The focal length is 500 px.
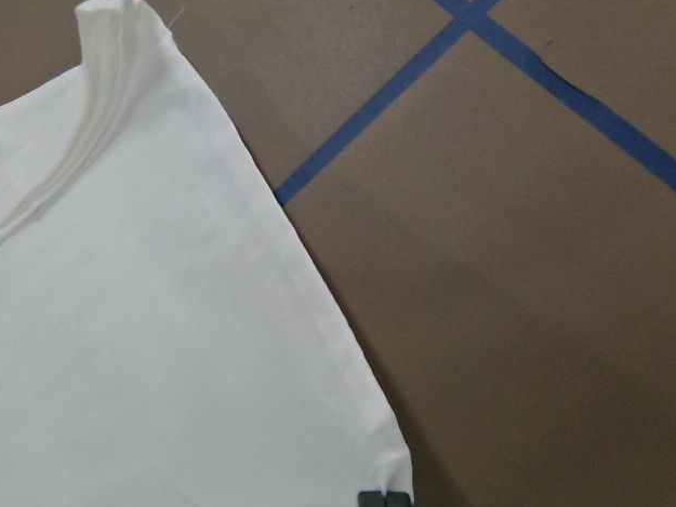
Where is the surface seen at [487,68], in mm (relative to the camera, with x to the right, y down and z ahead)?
(68, -85, 228)

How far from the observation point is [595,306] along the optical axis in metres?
0.195

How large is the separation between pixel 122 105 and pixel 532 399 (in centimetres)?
25.6

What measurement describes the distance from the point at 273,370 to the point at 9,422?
15.7cm

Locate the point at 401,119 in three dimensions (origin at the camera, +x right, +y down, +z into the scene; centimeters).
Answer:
(3.0, -6.4, 23.6)

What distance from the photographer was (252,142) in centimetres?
25.9

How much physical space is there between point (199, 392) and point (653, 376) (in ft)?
0.624

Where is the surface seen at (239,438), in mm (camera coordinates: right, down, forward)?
(-44, 83, 226)

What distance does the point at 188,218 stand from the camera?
0.257 metres

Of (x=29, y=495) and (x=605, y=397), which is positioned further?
(x=29, y=495)

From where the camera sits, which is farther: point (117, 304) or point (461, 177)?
point (117, 304)

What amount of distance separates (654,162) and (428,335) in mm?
114

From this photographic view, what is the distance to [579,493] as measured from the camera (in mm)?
185

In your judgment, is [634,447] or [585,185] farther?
[585,185]

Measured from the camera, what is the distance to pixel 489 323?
20.6cm

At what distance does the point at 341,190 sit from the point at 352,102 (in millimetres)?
46

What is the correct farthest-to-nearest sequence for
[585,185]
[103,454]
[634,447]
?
[103,454], [585,185], [634,447]

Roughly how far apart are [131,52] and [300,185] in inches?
5.23

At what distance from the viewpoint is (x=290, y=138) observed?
0.253 meters

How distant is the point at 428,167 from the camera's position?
0.747 ft

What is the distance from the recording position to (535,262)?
206mm

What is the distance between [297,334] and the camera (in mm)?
226

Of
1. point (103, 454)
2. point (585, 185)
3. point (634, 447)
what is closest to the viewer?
point (634, 447)
